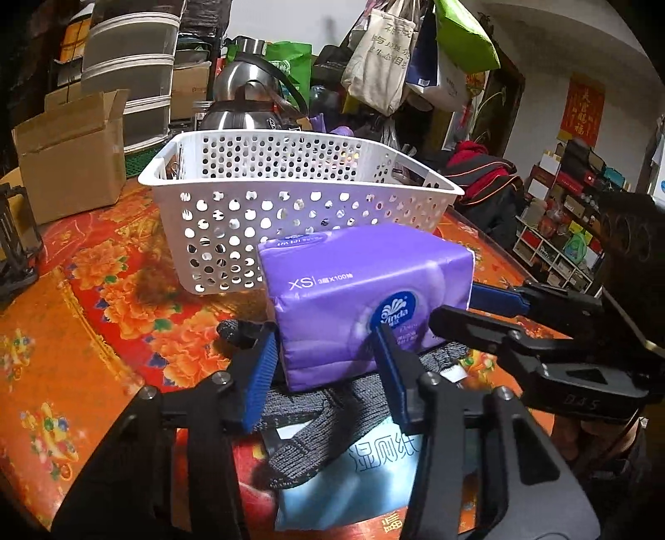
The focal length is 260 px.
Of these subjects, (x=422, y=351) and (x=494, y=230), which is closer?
(x=422, y=351)

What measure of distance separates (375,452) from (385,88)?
3.113 feet

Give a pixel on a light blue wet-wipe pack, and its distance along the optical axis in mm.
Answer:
(358, 478), 102 mm

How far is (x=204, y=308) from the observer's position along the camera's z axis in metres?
0.220

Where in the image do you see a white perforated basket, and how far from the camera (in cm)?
(291, 229), 19.5 cm

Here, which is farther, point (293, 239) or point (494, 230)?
point (494, 230)

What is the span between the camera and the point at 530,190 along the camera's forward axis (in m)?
2.015

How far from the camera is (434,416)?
0.058m

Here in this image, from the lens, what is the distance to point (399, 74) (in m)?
0.668

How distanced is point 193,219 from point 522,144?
3.525m

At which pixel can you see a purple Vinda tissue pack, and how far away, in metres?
(358, 299), 0.117 metres

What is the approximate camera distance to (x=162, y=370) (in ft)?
0.526

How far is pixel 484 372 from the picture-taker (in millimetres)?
209

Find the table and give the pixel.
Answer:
[75, 341]

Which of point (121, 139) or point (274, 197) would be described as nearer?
point (274, 197)

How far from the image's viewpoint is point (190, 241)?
17.5 cm

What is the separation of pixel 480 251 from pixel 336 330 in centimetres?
41.8

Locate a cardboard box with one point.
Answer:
(71, 154)

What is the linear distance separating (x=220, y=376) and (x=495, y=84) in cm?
301.7

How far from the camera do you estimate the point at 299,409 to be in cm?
12.1

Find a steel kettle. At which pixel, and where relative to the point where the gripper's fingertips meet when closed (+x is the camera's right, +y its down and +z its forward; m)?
[249,96], offset (-0.127, -0.317, 0.220)

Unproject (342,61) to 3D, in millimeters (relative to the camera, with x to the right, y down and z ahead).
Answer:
(89, -1072, 1044)

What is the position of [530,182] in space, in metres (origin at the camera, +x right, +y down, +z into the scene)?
(2.234, -0.881, 2.029)
